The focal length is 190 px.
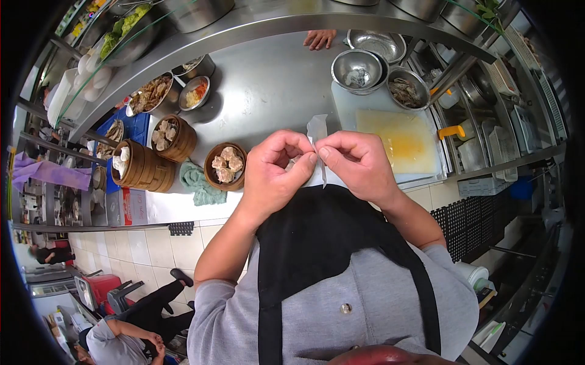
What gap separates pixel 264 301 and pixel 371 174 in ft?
0.63

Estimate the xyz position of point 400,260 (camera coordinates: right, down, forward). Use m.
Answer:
(0.135, 0.101, 0.190)

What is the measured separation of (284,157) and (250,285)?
179 mm

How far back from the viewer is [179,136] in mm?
507

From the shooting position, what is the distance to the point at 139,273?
4.798ft

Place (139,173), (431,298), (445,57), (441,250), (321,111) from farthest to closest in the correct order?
(445,57), (321,111), (139,173), (441,250), (431,298)

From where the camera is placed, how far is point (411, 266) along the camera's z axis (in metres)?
0.18

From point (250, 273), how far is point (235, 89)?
64.6 cm

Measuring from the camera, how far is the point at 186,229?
1.46 m

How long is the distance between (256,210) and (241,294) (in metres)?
0.11

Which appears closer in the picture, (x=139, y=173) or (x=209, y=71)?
(x=139, y=173)

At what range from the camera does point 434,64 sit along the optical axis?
1131mm

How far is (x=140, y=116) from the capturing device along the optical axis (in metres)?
1.04

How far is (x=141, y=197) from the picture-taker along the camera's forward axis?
968 mm

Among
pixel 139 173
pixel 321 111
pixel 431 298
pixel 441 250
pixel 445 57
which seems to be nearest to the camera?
pixel 431 298

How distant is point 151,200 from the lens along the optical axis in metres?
0.61

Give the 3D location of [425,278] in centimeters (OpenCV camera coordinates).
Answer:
(16.2, 12.1, 16.3)

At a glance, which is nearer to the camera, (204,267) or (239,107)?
(204,267)

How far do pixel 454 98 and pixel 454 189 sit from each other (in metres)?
0.88

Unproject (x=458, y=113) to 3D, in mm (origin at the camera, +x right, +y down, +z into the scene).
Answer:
(1725, -689, 1275)

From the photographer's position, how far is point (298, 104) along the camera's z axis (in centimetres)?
60.2

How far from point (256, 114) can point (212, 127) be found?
0.17 meters

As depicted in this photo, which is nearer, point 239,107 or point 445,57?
point 239,107
